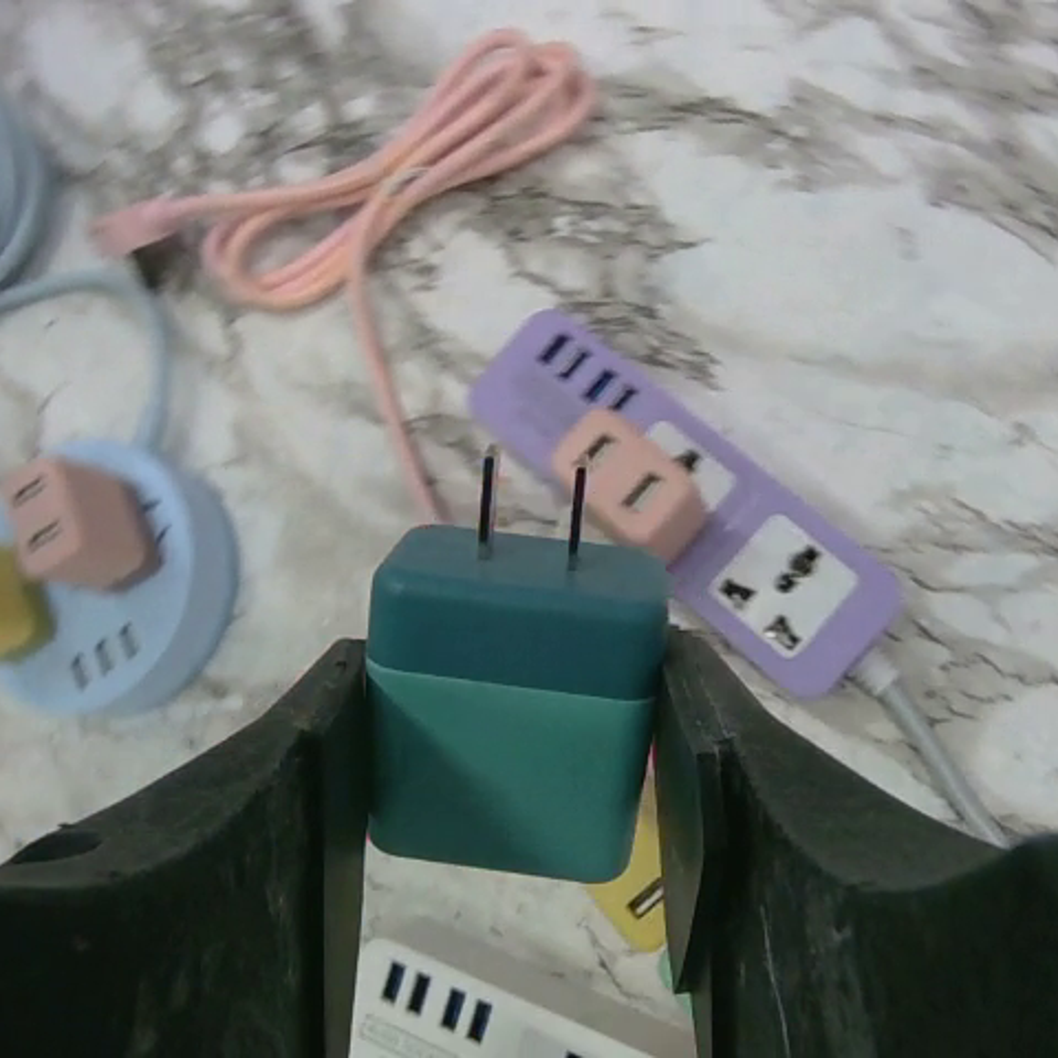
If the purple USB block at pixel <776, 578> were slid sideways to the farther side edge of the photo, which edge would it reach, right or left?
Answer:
Left.
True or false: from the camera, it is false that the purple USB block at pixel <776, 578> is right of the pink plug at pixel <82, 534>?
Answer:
False.
